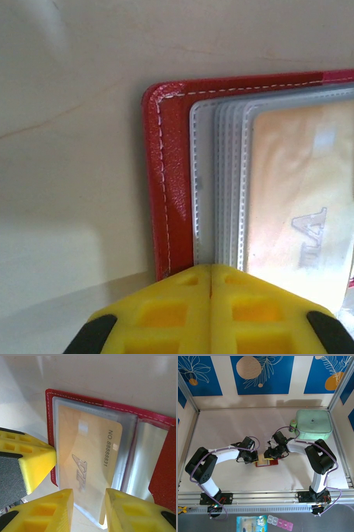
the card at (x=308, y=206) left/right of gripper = right
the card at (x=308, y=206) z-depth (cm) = 10
